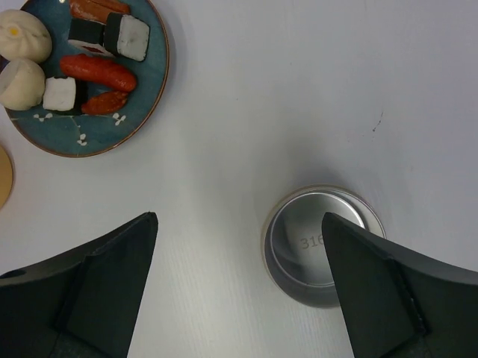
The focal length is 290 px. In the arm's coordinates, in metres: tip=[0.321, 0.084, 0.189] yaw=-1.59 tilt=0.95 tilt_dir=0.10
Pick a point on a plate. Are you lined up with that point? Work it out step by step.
Plate: pixel (65, 136)
Spot straight below the gripper: (268, 211)
Gap right in the image: about -0.235 m
Gap up in the image: about 0.089 m
Image right, in the arm's axes = (cos(yaw), sin(yaw)) = (cos(-1.59), sin(-1.59)) = (-0.019, -1.000)
Image up, in the arm's axes = (-sin(yaw), cos(yaw)) = (1.000, -0.019)
Move = gap right * image right + gap up * image up = -0.235 * (-0.019, -1.000) + 0.089 * (1.000, -0.019) = (0.093, 0.233) m
Target = tip + move = (0.321, 0.084) + (0.093, 0.233) = (0.414, 0.317) m
Length of the move = sqrt(0.093^2 + 0.233^2) = 0.251 m
Lined up (within 0.02 m)? 0.251 >= 0.02, so no
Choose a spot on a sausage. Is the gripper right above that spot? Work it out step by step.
Sausage: pixel (98, 70)
Spot straight below the gripper: (268, 211)
Gap right in the image: about -0.181 m
Gap up in the image: about 0.157 m
Image right, in the arm's axes = (cos(yaw), sin(yaw)) = (cos(-1.59), sin(-1.59)) = (-0.019, -1.000)
Image up, in the arm's axes = (-sin(yaw), cos(yaw)) = (1.000, -0.019)
Move = gap right * image right + gap up * image up = -0.181 * (-0.019, -1.000) + 0.157 * (1.000, -0.019) = (0.160, 0.178) m
Target = tip + move = (0.321, 0.084) + (0.160, 0.178) = (0.481, 0.262) m
Length of the move = sqrt(0.160^2 + 0.178^2) = 0.239 m
Lined up (within 0.02 m)? 0.239 >= 0.02, so no
